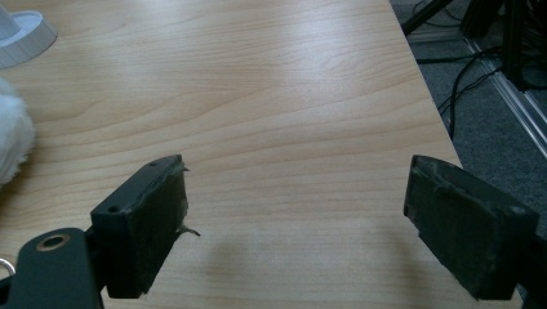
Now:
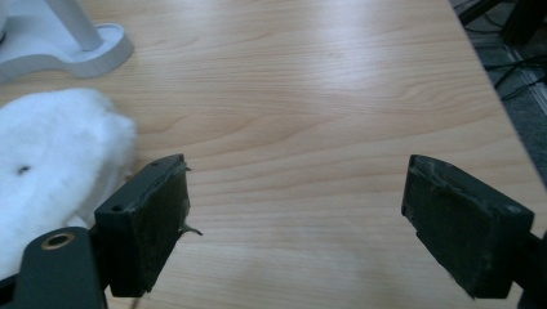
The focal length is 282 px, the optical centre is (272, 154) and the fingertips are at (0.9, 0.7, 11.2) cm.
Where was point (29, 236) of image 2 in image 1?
out of view
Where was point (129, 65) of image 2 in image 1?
[49, 53]
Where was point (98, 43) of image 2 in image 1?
[14, 31]
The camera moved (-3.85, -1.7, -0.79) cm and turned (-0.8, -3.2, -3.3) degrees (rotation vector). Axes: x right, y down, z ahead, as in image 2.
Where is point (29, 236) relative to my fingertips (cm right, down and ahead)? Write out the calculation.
Same point in image 1: out of view, so can't triangulate
Depth by eye ~ 12.0 cm
Right of the camera ~ -10.5 cm
Down from the camera ~ 3.5 cm
Offset = (right, down, depth) - fingertips = (-10.5, 3.5, 12.0) - (0.9, 0.7, 11.2) = (-11.4, 2.8, 0.8) cm
Would closing now pinch that exact spot? no
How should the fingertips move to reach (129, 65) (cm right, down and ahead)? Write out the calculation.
Same point in image 1: (49, 53)
Lens distortion: small
Without the rotation = (49, 53) rotated by (0.8, 3.2, 3.3) degrees = (78, 41)
Disparity in x = 78 - 129 = -51 px
Pixels from centre = 78 - 272 = -194 px
Depth = (focal length * move right - pixels from centre * move ahead) / disparity = (282 * (-3.85) - (-194) * (-0.79)) / (-51) = (-1085.7 - 153.26) / (-51) = -1238.96 / (-51) = 24.3 cm
Right of the camera ~ -12.5 cm
Down from the camera ~ -7.8 cm
Offset = (right, down, depth) - fingertips = (-12.5, -7.8, 24.3) - (0.9, 0.7, 11.2) = (-13.4, -8.5, 13.1) cm
Would closing now pinch that exact spot? no
